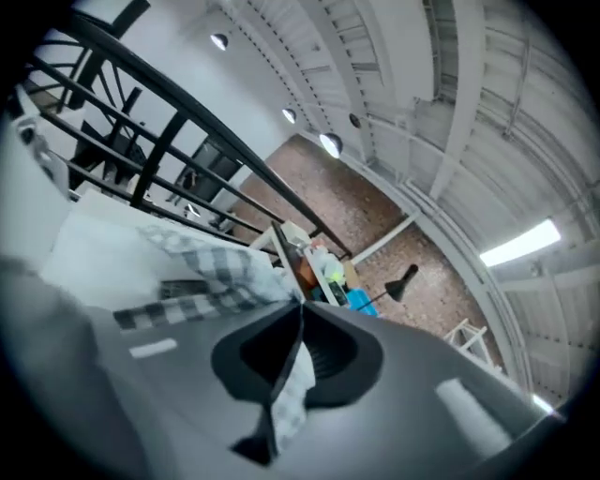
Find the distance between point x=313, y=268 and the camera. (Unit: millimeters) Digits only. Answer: 687
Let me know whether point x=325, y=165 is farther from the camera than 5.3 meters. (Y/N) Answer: N.
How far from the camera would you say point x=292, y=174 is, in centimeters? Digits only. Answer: 455.8
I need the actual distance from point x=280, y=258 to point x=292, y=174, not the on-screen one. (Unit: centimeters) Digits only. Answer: 428.7
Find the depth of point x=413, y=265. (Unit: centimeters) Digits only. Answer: 52.8
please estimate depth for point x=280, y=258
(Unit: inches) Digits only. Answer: 33.1
